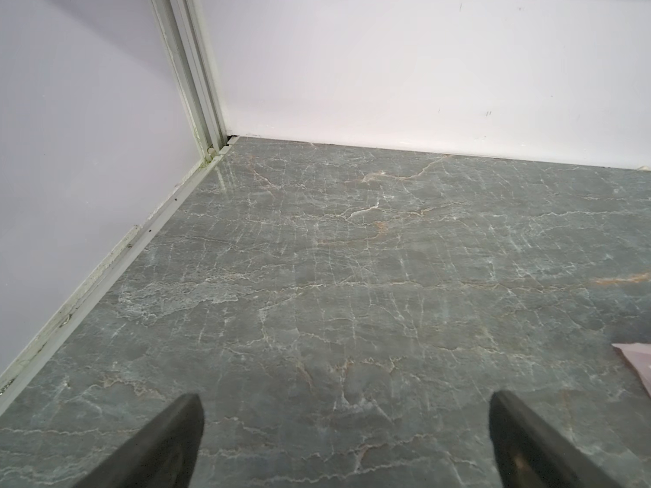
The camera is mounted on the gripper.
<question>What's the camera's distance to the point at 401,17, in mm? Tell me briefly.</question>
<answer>330 millimeters or so.</answer>
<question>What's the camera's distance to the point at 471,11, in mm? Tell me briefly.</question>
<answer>314 millimeters or so.</answer>
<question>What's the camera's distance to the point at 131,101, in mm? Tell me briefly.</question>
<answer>326 millimeters or so.</answer>
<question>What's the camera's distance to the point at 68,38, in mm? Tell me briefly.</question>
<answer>262 millimeters or so.</answer>
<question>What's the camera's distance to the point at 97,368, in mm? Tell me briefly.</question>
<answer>202 millimeters or so.</answer>
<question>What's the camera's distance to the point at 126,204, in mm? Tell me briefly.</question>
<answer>335 millimeters or so.</answer>
